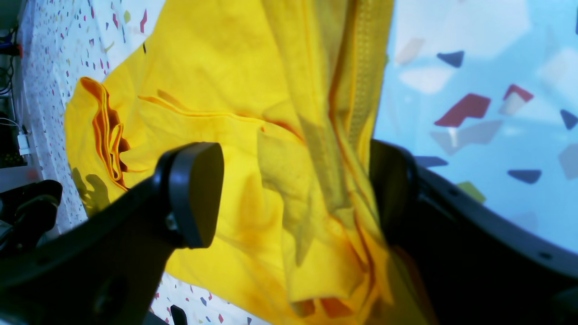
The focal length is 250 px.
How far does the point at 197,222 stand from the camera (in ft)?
0.264
